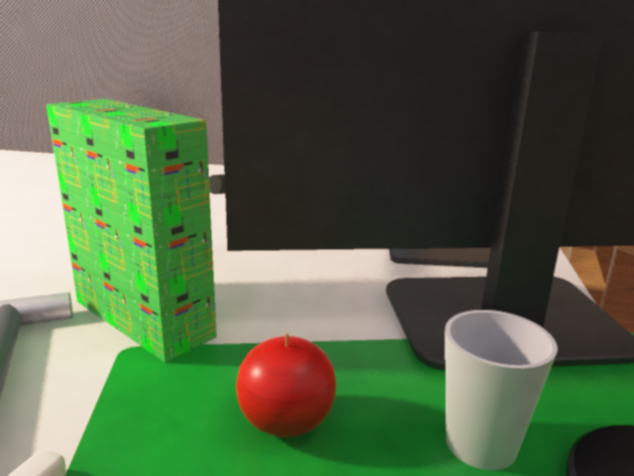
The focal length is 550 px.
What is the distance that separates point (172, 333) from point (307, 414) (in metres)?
0.16

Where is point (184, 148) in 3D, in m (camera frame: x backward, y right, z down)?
(-0.437, -0.106, -0.072)

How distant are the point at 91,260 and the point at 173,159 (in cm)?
16.3

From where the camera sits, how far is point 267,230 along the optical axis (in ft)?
1.65

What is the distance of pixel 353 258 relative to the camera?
27.81 inches

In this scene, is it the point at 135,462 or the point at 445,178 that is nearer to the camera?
the point at 135,462

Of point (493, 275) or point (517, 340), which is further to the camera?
point (493, 275)

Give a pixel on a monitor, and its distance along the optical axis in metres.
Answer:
[438, 148], 0.489 metres

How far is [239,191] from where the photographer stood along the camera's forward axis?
0.49 metres

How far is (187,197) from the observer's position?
1.485ft

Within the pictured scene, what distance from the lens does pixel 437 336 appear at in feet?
1.69

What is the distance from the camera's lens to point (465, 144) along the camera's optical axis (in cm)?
49.0

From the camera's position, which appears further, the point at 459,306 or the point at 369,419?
the point at 459,306

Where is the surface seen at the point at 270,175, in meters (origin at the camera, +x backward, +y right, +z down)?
(-0.483, -0.041, -0.056)

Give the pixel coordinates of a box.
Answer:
(138, 220)

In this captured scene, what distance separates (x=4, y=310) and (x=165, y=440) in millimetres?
229

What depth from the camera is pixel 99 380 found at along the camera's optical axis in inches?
18.02

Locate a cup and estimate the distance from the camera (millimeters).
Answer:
(492, 389), 344 millimeters

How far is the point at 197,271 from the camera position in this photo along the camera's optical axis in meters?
0.48

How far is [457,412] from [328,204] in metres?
0.21
